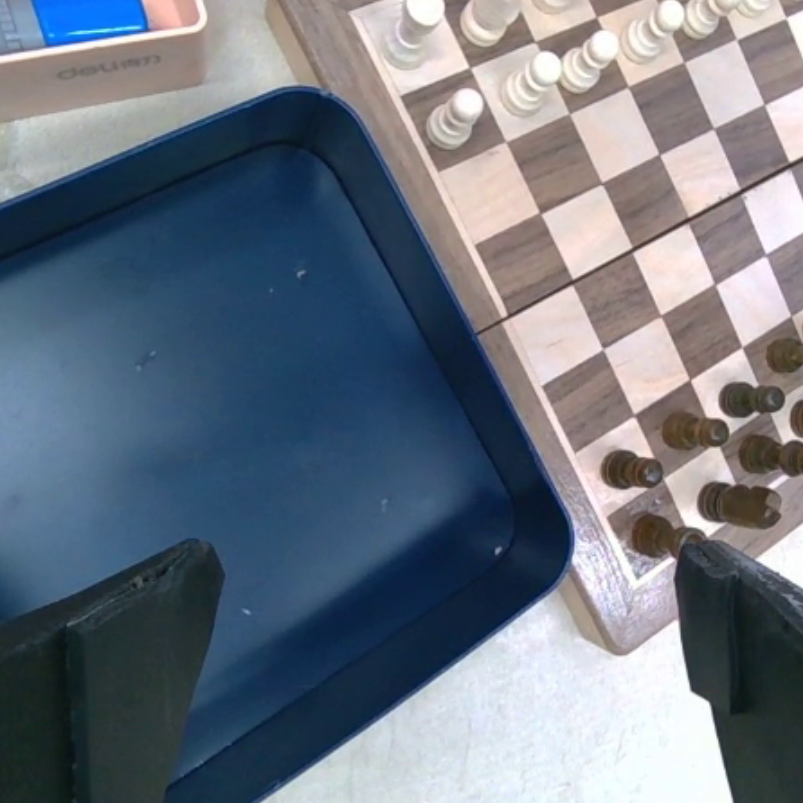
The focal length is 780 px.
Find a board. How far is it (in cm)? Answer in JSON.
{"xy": [595, 231], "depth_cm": 30.5}
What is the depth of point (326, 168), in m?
0.29
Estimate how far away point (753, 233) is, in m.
0.33
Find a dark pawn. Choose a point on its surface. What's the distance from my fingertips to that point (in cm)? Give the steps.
Where the fingertips would meet: pixel (456, 558), depth ≈ 14.8 cm
Dark pawn: pixel (748, 400), depth ≈ 31.7 cm
Forward = object depth - fingertip depth = 31.7 - 14.8 = 16.9 cm
Right of the fingertips ≈ 11.0 cm
Down from the fingertips ≈ -3.6 cm
Distance = √(forward² + right² + down²) = √(16.9² + 11.0² + (-3.6)²) = 20.5 cm
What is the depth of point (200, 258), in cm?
27.4
